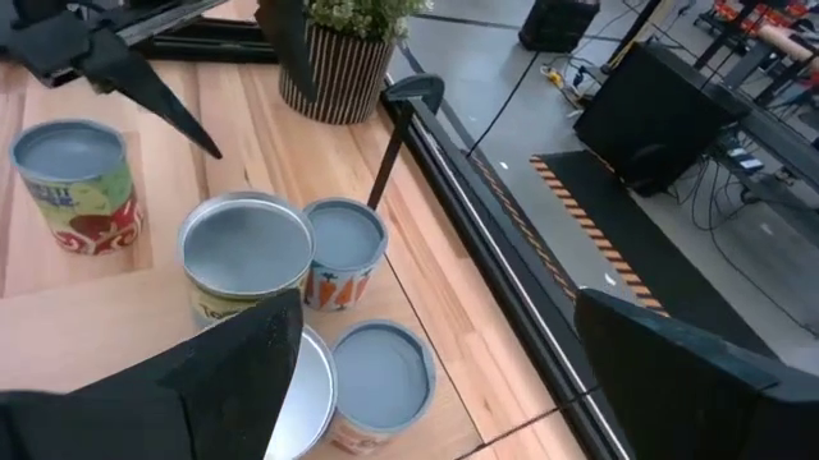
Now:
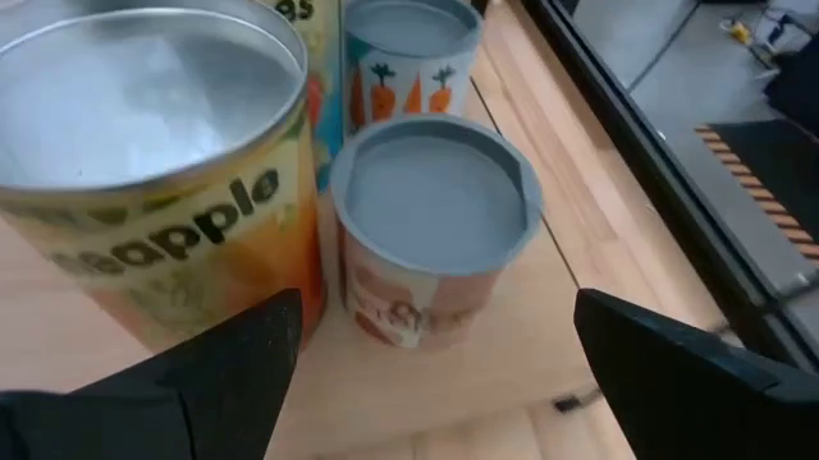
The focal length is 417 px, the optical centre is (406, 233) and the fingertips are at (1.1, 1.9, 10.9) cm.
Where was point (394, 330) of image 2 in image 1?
[359, 449]
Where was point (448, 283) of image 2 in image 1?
[392, 432]
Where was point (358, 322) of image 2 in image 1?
[334, 445]
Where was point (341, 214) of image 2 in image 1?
[332, 404]
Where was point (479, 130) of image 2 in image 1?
[392, 325]
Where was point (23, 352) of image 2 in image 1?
out of view
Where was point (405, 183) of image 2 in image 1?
[357, 367]
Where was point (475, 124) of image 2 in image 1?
[389, 319]
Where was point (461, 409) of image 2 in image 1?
out of view
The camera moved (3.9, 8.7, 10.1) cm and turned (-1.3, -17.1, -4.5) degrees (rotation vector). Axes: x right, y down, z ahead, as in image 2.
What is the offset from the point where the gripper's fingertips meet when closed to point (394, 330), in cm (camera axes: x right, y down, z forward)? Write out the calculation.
Match in image 1: (359, 449)
Lens distortion: small
Corrected for the turn = (359, 449) rotated by (1.3, 17.1, 4.5) degrees = (468, 439)
Disparity in y = 439 − 330 = 109 px
Pixels from centre = 439 − 233 = 206 px
Depth = (focal length × move down − pixels from centre × move ahead) ÷ disparity = (417 × 8.7 − 206 × 10.1) ÷ 109 = (3627.9 − 2080.6) ÷ 109 = 1547.3 ÷ 109 = 14.2 cm
Right of the camera = (x − centre x) × depth ÷ focal length = (394 − 406) × 14.2 ÷ 417 = -0.4 cm
Down from the camera = (y − centre y) × depth ÷ focal length = (330 − 233) × 14.2 ÷ 417 = 3.3 cm
From the fingertips = (right, down, depth) − fingertips = (-0.4, 3.3, 14.2) − (1.1, 1.9, 10.9) = (-1.5, 1.4, 3.3) cm
Between the fingers? no
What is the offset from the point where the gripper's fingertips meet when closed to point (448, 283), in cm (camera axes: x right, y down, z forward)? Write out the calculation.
Match in image 1: (392, 432)
Lens distortion: small
Corrected for the turn = (392, 432) rotated by (1.3, 17.1, 4.5) degrees = (503, 429)
Disparity in y = 429 − 283 = 146 px
Pixels from centre = 429 − 233 = 196 px
Depth = (focal length × move down − pixels from centre × move ahead) ÷ disparity = (417 × 8.7 − 196 × 10.1) ÷ 146 = (3627.9 − 1979.6) ÷ 146 = 1648.3 ÷ 146 = 11.3 cm
Right of the camera = (x − centre x) × depth ÷ focal length = (448 − 406) × 11.3 ÷ 417 = 1.1 cm
Down from the camera = (y − centre y) × depth ÷ focal length = (283 − 233) × 11.3 ÷ 417 = 1.4 cm
From the fingertips = (right, down, depth) − fingertips = (1.1, 1.4, 11.3) − (1.1, 1.9, 10.9) = (0.0, -0.5, 0.4) cm
Between the fingers? maybe
